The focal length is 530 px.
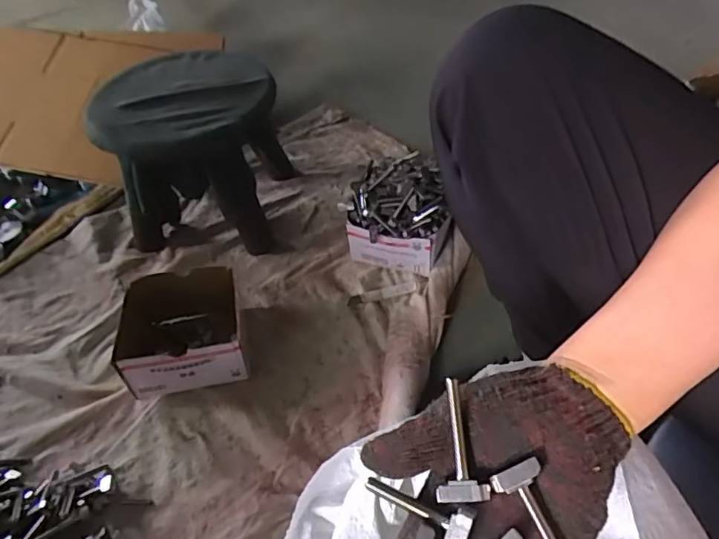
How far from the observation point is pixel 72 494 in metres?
0.597

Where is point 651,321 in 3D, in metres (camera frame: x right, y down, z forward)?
(0.153, 0.027, 0.280)

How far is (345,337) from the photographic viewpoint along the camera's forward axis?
0.724 m

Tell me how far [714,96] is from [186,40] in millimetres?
1031

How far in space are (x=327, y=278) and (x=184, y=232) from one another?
0.917 feet

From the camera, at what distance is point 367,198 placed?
2.528 feet

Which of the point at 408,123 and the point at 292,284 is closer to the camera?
the point at 292,284

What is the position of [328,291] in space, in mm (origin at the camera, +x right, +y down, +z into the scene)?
(-45, 32, 781)

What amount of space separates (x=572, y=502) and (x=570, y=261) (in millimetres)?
160

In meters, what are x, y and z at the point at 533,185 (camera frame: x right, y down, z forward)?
(0.115, -0.056, 0.352)

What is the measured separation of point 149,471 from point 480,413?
49.0cm

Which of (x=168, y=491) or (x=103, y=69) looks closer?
(x=168, y=491)

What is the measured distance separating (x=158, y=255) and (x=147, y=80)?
0.269 meters

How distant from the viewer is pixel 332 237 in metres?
0.864

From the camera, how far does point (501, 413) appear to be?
0.278 meters

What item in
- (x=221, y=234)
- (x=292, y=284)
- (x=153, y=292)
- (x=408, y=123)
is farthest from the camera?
(x=408, y=123)

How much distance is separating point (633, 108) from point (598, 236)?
0.083 m

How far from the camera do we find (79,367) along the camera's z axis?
0.736 m

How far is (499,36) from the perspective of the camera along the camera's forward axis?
13.77 inches

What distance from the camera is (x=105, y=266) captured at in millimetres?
860

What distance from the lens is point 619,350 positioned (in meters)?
0.282

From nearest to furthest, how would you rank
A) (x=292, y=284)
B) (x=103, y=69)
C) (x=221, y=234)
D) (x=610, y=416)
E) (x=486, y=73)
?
(x=610, y=416), (x=486, y=73), (x=292, y=284), (x=221, y=234), (x=103, y=69)

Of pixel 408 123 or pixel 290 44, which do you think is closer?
pixel 408 123
